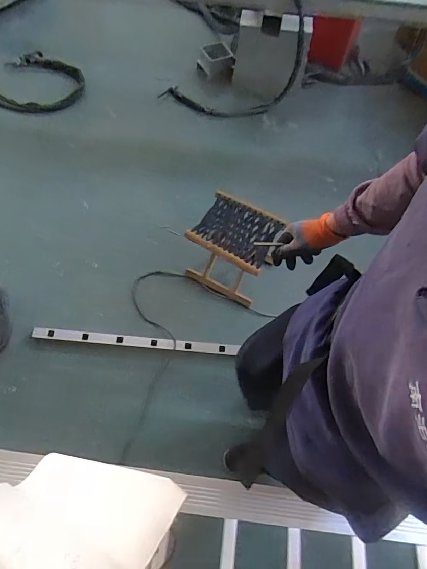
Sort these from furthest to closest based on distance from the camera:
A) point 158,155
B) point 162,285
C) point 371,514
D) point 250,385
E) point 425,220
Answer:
point 158,155
point 162,285
point 250,385
point 371,514
point 425,220

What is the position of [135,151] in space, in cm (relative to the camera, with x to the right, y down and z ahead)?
(-43.2, -73.8, 206.8)

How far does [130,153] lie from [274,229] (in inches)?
42.28

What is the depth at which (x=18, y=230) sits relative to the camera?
1.656 m

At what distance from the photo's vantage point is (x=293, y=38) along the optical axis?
190.8cm

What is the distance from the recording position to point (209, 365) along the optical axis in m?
1.384

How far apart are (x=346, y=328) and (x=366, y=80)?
2194 mm

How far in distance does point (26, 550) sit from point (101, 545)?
0.076 m

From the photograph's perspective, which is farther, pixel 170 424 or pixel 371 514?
pixel 170 424

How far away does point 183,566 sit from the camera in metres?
1.032

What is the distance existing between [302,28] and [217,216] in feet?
3.947

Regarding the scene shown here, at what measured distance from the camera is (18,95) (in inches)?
90.03

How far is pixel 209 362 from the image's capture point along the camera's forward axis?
4.552 ft

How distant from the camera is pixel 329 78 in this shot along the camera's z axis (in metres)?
2.179

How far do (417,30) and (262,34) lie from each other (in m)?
0.809

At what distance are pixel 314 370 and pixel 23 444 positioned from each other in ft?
3.746

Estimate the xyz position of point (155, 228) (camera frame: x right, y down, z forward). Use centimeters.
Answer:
(-26.8, -25.6, 170.8)

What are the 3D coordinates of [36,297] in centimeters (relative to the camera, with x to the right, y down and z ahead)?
(-65.5, 4.8, 137.9)

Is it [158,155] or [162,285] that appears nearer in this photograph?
[162,285]

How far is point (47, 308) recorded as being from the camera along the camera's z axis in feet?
4.519

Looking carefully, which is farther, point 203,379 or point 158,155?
point 158,155

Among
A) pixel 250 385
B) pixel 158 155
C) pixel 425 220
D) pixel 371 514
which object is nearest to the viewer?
pixel 425 220

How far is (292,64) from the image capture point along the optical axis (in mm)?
2243
